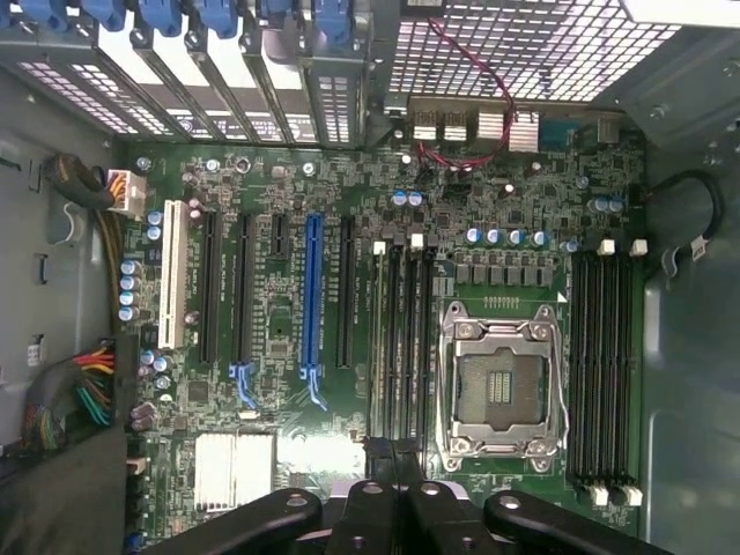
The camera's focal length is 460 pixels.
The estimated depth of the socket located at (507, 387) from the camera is 28.0cm.
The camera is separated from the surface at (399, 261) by 27.6cm.
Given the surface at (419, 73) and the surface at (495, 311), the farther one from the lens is the surface at (495, 311).
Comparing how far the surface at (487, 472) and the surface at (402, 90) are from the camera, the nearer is the surface at (402, 90).
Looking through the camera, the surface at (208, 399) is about 27.6cm away.
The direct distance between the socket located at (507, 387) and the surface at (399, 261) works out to 10.2cm.
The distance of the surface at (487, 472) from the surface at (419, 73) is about 23.3cm.
